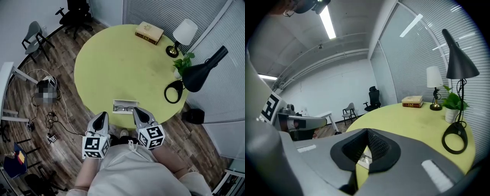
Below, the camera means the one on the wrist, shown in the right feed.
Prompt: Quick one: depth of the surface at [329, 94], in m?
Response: approximately 2.35 m

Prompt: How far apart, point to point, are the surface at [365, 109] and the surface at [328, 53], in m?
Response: approximately 3.07 m

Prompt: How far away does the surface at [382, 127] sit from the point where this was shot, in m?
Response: approximately 0.41 m

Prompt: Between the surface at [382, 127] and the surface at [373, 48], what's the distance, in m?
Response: approximately 2.24 m

